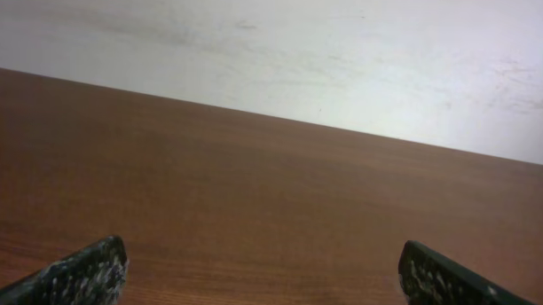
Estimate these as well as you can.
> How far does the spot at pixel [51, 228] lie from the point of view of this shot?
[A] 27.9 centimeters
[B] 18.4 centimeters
[A]
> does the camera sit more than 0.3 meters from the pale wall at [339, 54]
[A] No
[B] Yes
[B]
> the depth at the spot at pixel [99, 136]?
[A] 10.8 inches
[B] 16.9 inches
[B]
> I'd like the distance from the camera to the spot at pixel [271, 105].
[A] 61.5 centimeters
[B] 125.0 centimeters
[A]
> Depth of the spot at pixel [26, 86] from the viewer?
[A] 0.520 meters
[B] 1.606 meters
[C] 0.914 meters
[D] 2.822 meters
[A]
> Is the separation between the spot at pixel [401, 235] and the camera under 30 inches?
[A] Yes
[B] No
[A]
